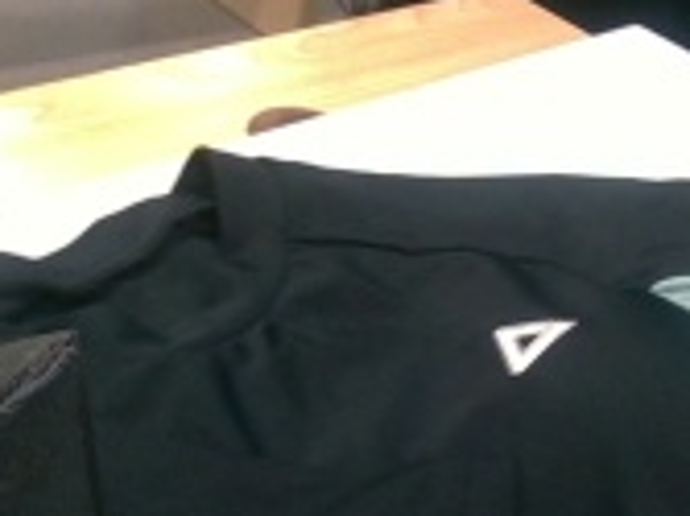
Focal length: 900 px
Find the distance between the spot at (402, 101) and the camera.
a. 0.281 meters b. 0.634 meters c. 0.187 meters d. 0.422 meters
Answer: d.
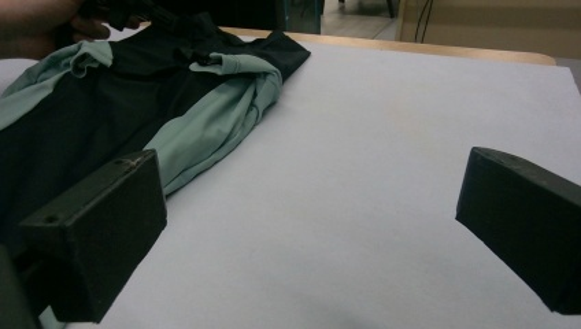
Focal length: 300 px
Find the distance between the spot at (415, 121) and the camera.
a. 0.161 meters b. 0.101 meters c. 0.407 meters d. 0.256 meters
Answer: d.
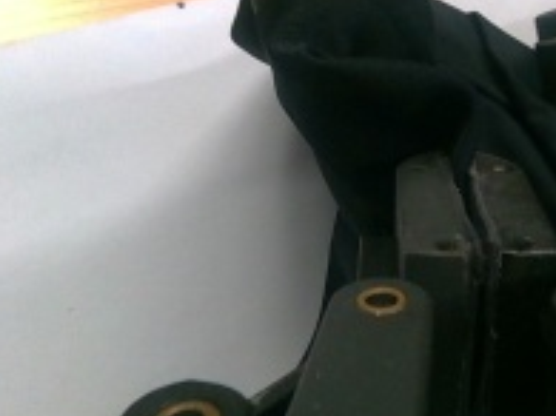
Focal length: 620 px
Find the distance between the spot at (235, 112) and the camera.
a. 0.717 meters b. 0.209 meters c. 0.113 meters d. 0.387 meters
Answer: b.
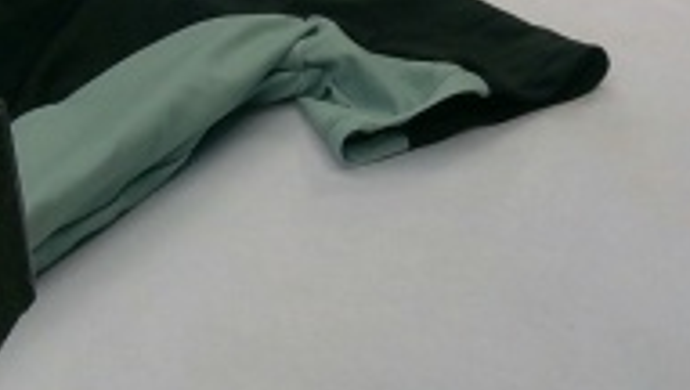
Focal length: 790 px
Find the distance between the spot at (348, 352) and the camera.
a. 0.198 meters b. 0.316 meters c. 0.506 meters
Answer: a.
